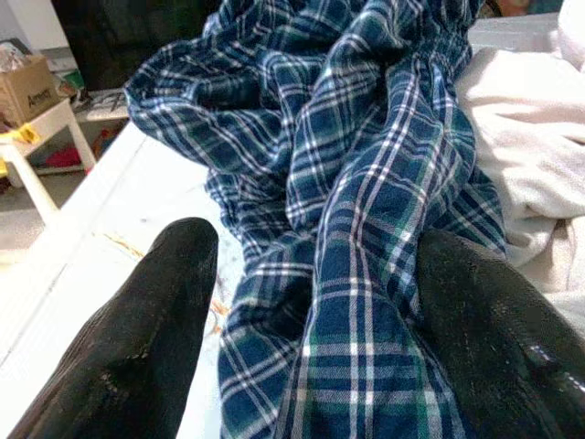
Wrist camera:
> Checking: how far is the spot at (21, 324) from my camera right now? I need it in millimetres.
180
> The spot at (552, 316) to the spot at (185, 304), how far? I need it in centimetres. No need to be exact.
7
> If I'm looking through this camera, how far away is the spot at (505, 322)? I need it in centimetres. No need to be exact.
6
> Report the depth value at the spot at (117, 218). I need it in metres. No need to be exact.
0.25
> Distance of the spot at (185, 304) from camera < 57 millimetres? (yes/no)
no
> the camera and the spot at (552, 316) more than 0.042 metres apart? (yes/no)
yes
